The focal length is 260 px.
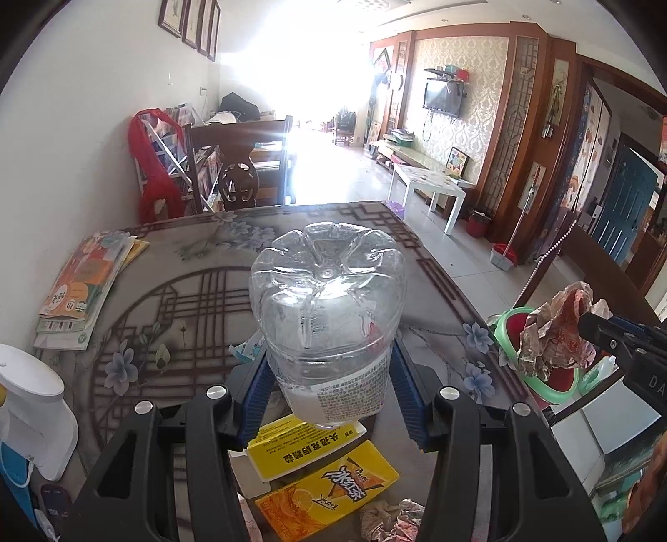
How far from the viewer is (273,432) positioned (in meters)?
0.222

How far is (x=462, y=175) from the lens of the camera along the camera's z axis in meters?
2.496

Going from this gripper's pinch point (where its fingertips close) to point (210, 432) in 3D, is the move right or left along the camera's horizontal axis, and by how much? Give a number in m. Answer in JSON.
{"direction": "left", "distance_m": 0.033}

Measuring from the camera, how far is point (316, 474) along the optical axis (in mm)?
190

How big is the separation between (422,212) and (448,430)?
8.870 feet

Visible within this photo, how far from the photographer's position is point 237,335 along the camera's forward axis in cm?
34.5

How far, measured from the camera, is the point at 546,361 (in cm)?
14.2

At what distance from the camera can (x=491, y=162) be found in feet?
6.526

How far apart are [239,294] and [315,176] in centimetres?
283.2

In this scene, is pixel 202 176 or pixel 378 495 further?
pixel 202 176

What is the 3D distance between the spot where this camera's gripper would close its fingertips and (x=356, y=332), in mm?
52

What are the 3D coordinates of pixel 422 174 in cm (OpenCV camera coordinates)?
(82.1, -97.4, 211.8)

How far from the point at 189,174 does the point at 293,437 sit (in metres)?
1.047

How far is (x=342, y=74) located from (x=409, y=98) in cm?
158.6

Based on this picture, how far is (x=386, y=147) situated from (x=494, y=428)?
12.915ft

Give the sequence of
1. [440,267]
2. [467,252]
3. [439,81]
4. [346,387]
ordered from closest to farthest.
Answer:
1. [346,387]
2. [440,267]
3. [467,252]
4. [439,81]

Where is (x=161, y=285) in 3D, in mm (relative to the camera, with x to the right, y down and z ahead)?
(-317, 9, 397)

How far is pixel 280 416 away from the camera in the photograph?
267 mm

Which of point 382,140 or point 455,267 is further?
point 382,140

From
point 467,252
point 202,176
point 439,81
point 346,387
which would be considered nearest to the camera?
point 346,387

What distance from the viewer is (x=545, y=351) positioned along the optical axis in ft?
0.471

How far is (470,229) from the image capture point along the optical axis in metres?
2.232

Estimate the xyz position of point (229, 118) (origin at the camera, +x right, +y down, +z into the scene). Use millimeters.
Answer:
(-1028, -1606, 2009)

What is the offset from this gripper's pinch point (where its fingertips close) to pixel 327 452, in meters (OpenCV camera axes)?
(-0.006, 0.128, 0.075)

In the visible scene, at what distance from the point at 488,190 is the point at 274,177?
2.064 metres

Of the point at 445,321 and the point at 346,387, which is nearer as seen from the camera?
the point at 346,387

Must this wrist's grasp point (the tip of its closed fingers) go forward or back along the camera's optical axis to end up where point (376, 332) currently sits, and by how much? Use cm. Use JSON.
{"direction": "back", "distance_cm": 4.7}
